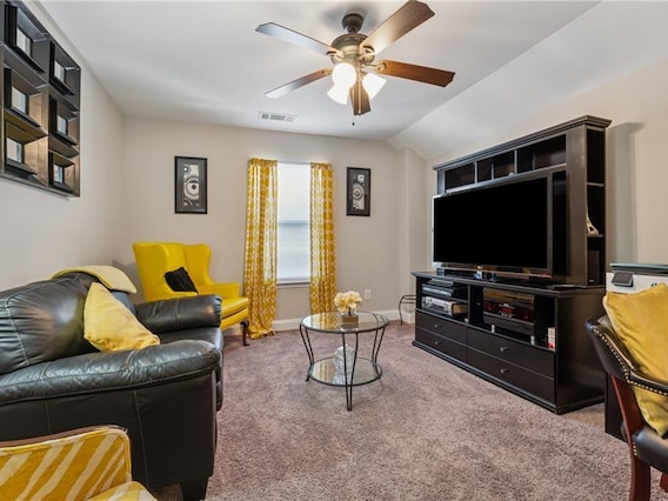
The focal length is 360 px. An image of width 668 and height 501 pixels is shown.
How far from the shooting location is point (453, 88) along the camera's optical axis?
10.7ft

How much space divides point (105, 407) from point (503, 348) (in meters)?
2.44

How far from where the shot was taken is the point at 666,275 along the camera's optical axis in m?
1.88

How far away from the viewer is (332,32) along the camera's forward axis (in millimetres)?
2374

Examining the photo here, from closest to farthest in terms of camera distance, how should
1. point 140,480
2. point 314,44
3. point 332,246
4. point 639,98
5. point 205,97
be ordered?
point 140,480 < point 314,44 < point 639,98 < point 205,97 < point 332,246

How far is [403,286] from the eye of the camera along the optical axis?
4.89 m

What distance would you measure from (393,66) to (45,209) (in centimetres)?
225

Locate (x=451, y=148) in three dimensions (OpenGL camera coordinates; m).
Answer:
(1.40, 1.21, -4.30)

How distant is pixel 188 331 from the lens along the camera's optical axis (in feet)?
8.10

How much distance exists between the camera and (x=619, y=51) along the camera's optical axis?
2326mm

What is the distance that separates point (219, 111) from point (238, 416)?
2985 millimetres

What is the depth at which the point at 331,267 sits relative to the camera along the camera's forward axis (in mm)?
4556

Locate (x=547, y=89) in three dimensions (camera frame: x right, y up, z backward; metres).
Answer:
(1.73, 1.30, -2.90)

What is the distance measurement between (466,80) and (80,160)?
3149 millimetres

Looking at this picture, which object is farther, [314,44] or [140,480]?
[314,44]

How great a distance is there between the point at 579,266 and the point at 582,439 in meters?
1.08

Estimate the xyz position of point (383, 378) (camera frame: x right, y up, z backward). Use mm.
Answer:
(389, -985, -2791)

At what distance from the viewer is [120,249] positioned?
388cm

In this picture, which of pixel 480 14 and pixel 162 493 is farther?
pixel 480 14

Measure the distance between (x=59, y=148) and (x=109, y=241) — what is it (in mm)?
1426

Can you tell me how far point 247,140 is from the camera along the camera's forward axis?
4370 millimetres

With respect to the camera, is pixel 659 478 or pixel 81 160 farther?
pixel 81 160

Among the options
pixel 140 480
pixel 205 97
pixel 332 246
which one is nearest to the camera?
pixel 140 480
